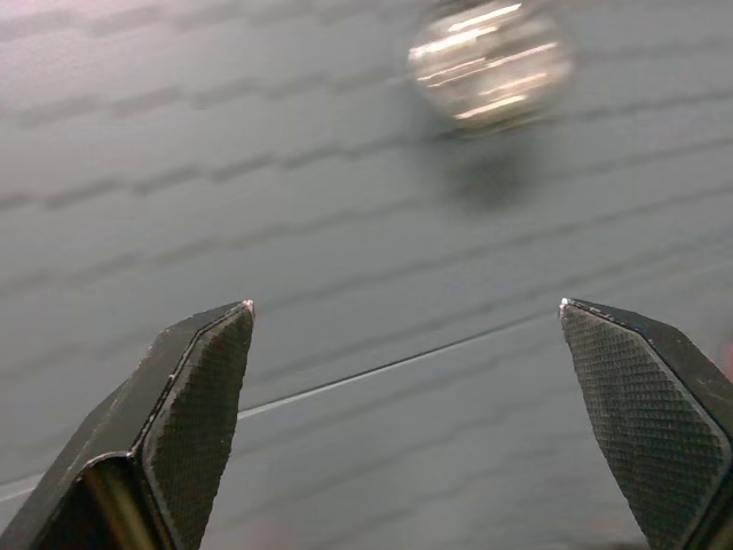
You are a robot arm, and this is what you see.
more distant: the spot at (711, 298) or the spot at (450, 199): The spot at (711, 298)
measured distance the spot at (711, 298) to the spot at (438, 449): 8.6 in
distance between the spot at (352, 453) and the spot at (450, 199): 5.0 in
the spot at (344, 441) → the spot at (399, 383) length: 1.4 in
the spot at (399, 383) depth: 8.4 in
